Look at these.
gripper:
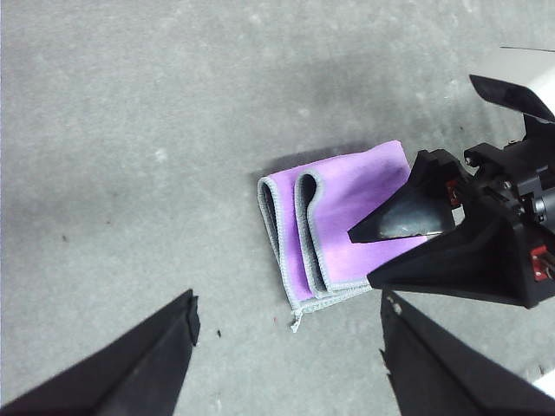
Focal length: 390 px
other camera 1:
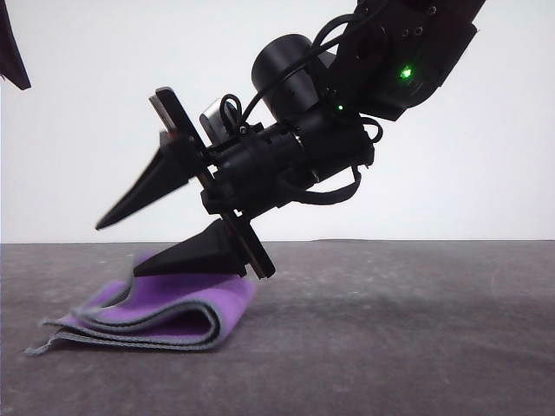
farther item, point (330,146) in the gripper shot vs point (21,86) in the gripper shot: Point (330,146) in the gripper shot.
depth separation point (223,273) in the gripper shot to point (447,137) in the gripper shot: 9.8 centimeters.
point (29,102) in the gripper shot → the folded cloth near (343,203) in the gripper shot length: 23.9 centimeters.
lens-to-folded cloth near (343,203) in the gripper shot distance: 32.4 centimeters.
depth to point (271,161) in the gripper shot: 32.7 centimeters.
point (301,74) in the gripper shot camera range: 35.1 centimeters.
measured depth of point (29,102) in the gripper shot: 27.2 centimeters.
